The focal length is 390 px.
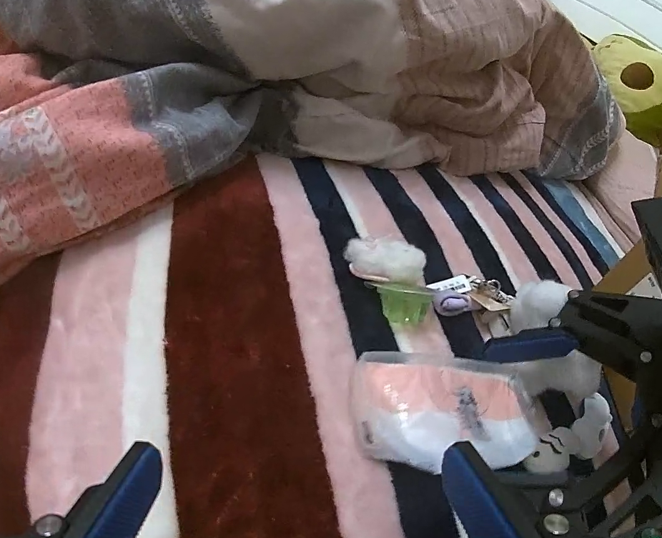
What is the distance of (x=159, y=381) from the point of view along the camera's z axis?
0.169 metres

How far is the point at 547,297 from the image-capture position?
0.229 m

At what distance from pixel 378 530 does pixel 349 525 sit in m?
0.015

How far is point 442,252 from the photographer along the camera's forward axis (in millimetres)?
306

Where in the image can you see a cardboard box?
[636,285]

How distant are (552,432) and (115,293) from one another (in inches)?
11.20

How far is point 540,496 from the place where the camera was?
0.409ft

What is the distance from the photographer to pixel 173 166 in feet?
0.764

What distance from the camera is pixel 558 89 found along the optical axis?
1.328ft

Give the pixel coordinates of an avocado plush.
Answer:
(648, 85)

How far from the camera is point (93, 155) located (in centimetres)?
18.3

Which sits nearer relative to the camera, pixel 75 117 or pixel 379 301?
pixel 75 117

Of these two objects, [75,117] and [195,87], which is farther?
[195,87]

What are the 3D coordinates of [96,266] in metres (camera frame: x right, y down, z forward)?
(-0.144, -0.007, 0.206)

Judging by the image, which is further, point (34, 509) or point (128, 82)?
point (128, 82)

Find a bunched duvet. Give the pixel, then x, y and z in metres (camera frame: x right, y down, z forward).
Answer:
(180, 42), at (-0.107, -0.178, 0.237)

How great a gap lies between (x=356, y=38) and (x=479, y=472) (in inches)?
11.48

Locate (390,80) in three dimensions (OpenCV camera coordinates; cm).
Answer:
(5.6, -17.4, 31.7)

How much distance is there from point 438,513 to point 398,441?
0.048 metres

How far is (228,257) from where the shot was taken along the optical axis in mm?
236
